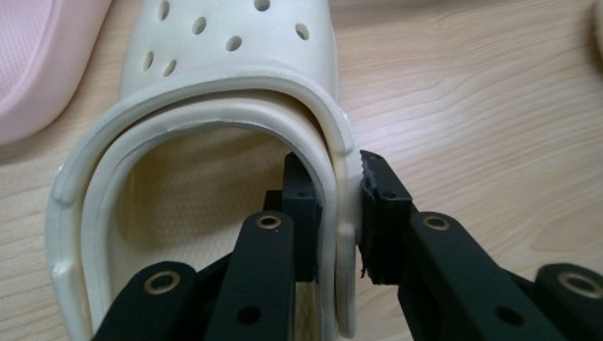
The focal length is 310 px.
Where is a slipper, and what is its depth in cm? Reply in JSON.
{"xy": [172, 166], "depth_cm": 16.8}
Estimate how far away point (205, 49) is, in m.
0.097
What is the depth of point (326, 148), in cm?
9.1
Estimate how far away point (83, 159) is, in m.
0.084
